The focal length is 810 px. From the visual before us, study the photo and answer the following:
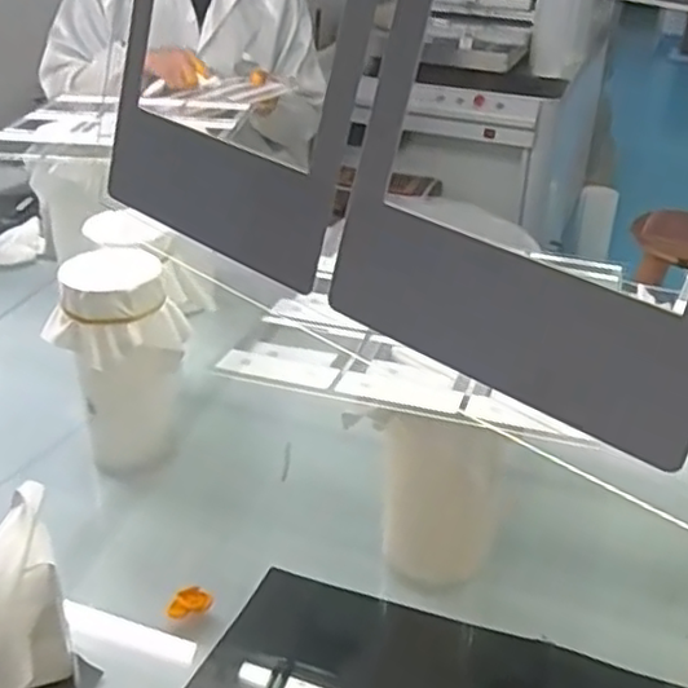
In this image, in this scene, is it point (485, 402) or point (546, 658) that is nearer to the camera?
point (485, 402)

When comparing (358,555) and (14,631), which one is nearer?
(14,631)

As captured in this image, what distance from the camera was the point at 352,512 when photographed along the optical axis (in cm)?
81.0

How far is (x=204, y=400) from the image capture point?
2.953 ft

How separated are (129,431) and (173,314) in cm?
15.7

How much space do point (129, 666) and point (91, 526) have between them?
558 millimetres

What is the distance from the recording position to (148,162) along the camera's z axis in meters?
0.246

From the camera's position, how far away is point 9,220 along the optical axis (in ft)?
4.898

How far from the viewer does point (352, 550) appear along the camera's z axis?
80.2 centimetres

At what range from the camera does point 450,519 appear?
62.8cm

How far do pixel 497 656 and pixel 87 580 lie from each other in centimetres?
43.8

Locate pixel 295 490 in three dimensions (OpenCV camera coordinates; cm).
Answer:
(-5.0, 15.3, 85.4)

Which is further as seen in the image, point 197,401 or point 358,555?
point 197,401

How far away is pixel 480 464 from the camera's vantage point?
0.607 metres

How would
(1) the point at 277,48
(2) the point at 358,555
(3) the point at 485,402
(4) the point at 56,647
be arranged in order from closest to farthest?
(3) the point at 485,402
(4) the point at 56,647
(2) the point at 358,555
(1) the point at 277,48

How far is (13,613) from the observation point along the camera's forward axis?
563mm

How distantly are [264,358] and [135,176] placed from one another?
1.251 feet

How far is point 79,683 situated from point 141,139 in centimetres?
51.4

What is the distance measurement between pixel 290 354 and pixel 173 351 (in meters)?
0.203

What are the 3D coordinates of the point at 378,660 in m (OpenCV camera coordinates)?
(0.036, 0.325, 0.845)

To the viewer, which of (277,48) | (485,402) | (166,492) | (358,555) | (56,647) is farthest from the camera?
(277,48)

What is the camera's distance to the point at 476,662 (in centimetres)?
85.9

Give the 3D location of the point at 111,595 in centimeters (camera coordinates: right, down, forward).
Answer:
(-24.4, 26.4, 87.8)
